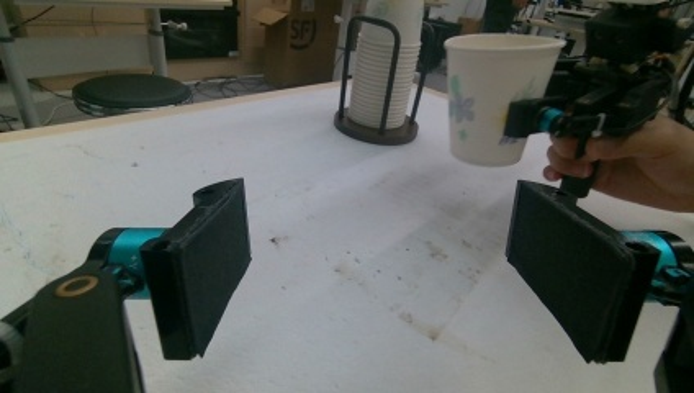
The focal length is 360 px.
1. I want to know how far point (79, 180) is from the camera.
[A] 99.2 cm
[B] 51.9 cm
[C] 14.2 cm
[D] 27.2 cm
D
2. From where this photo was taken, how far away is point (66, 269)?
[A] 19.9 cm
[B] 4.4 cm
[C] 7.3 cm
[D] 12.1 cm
A
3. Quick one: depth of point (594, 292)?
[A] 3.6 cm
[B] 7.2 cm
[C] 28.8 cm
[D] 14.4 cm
B
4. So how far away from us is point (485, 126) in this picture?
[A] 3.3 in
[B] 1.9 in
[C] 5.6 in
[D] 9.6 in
D
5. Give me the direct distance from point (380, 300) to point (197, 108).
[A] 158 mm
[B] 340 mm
B
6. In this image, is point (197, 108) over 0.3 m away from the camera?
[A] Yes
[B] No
A
